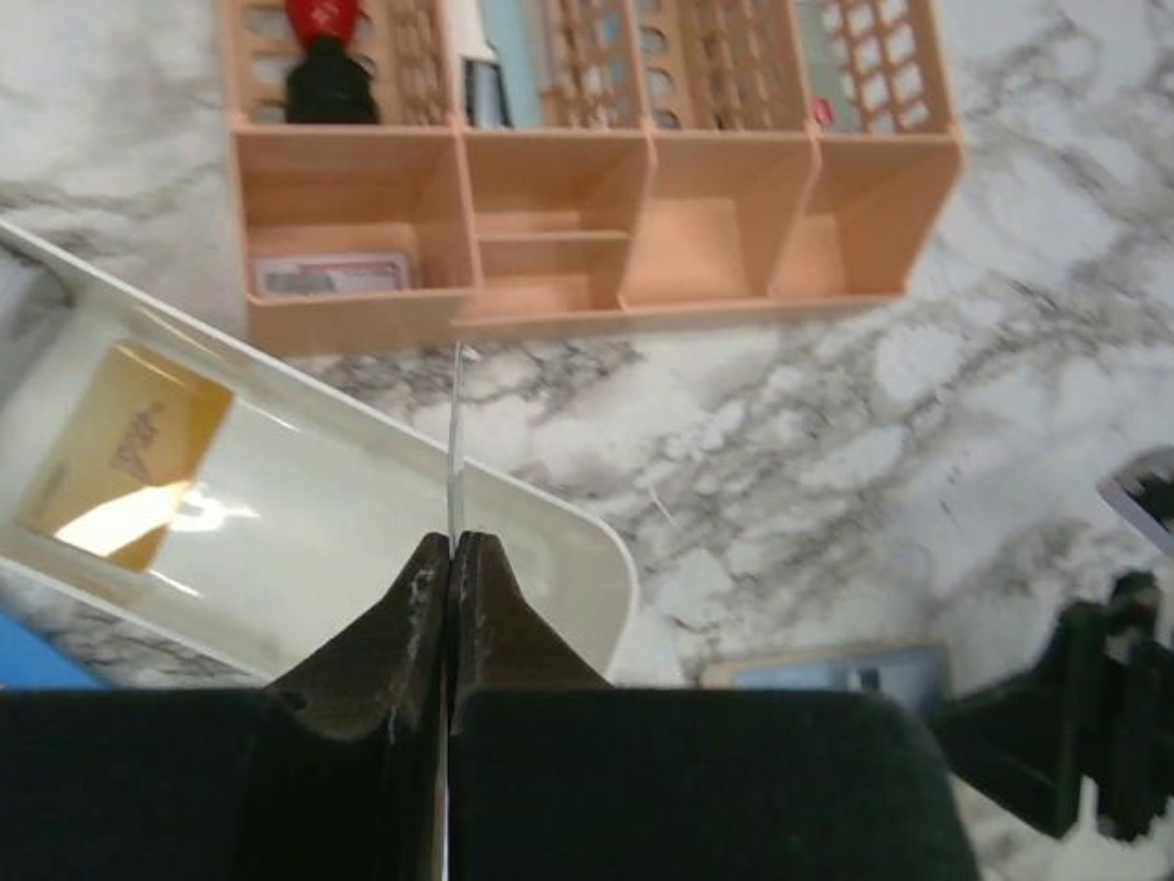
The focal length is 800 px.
the gold-yellow card grasp width (m): 0.054
estimated 3D distance, the gold-yellow card at pixel (118, 472) to the white oblong tray at pixel (318, 500) (m): 0.082
length of the gold-yellow card (m): 0.084
